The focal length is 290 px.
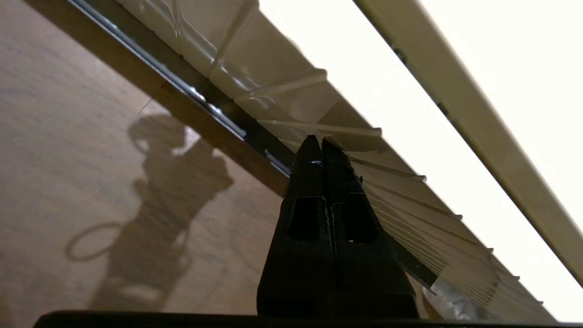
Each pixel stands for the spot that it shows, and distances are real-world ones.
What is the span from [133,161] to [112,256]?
0.152 meters

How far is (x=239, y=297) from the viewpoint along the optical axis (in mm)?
534

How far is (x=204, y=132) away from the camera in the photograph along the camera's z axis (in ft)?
1.535

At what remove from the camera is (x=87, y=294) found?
45.0 centimetres

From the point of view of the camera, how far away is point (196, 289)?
0.506 m

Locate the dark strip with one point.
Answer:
[255,132]

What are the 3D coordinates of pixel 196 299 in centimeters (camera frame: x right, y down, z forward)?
(-16.9, 23.2, 50.9)

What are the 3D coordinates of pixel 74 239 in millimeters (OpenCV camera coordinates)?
(-325, 109, 432)

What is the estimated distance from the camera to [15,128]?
0.389 metres

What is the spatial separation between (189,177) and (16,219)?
23.4 centimetres

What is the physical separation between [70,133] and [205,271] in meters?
0.295

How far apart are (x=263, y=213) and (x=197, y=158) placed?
149 mm

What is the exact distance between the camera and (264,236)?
0.534 metres

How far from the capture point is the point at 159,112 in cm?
44.2

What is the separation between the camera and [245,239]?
521 millimetres
